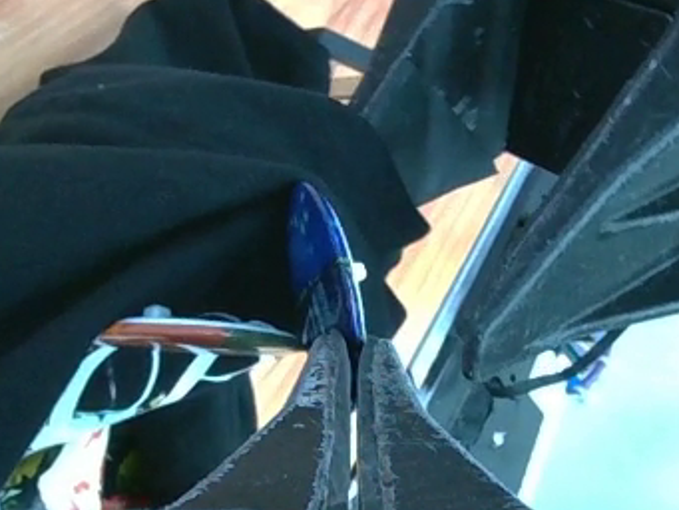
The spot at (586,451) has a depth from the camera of 600 mm.
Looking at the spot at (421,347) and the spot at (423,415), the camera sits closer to the spot at (423,415).
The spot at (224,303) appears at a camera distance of 164 mm.
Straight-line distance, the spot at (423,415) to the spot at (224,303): 69 mm.
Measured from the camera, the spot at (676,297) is 181 mm away.
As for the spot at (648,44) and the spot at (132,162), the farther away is the spot at (648,44).
